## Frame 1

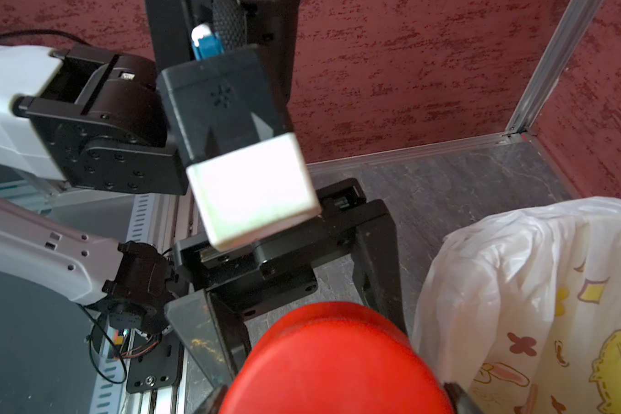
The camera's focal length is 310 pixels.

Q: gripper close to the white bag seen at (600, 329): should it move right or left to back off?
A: left
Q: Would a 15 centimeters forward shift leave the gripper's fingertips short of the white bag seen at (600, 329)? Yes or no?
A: no
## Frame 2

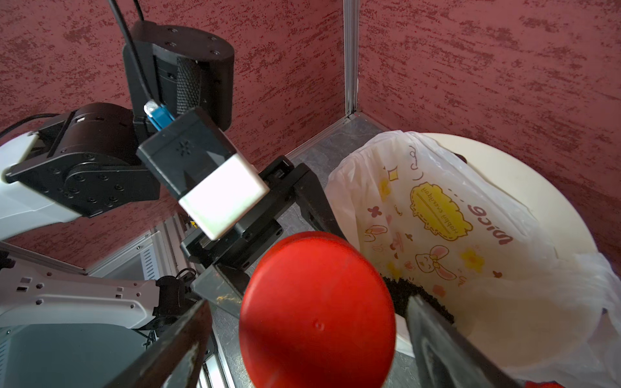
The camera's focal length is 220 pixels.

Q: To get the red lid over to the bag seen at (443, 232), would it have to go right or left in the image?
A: right
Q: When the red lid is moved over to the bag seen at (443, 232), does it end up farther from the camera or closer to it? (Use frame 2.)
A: farther
